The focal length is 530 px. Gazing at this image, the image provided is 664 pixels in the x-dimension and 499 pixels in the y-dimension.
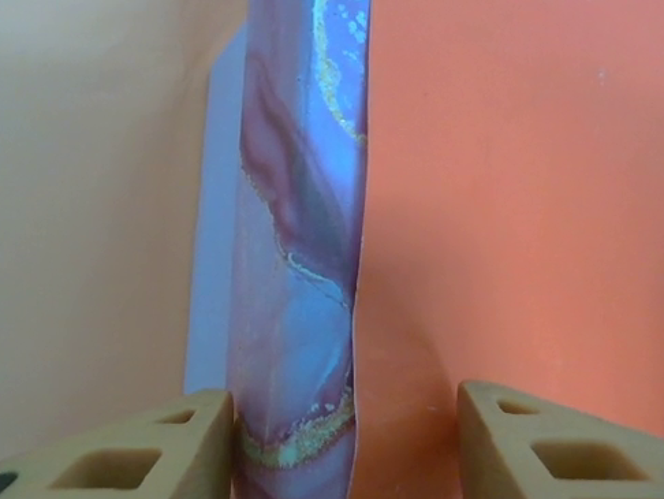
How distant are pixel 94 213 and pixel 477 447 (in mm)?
102

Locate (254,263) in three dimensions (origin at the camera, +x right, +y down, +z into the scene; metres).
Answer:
(-0.013, 0.002, 0.089)

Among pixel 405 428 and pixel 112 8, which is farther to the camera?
pixel 112 8

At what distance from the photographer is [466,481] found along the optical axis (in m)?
0.09

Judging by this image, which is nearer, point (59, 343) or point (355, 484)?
point (355, 484)

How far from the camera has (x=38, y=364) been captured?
123 millimetres

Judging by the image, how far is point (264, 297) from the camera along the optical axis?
0.09 metres

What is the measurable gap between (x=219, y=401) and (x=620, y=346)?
0.270 feet

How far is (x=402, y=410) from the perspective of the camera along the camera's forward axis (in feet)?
0.28

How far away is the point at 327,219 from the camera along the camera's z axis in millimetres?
80

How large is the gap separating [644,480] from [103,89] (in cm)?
13.6

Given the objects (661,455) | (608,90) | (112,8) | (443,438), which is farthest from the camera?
(112,8)

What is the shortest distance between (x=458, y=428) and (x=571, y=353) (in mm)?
29

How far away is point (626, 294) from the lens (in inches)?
4.47

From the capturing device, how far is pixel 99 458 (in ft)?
0.24

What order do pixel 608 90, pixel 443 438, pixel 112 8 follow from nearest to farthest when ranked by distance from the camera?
pixel 443 438, pixel 608 90, pixel 112 8

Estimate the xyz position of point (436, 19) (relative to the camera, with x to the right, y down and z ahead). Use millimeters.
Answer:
(19, -41, 93)

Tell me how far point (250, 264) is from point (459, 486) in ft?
0.17

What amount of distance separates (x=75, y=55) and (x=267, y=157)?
7.6 centimetres

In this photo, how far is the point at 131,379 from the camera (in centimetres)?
13.2

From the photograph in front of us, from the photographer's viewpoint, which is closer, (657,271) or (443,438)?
(443,438)

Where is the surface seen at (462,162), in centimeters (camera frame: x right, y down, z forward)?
(2.3, -1.6, 9.4)

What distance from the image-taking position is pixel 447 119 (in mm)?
92
